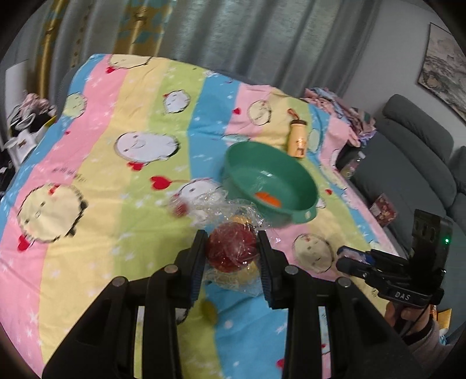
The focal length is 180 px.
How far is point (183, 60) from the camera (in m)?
0.69
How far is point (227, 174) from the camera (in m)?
0.30
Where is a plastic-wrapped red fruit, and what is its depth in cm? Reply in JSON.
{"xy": [231, 251], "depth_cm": 10.0}
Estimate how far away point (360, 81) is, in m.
1.00
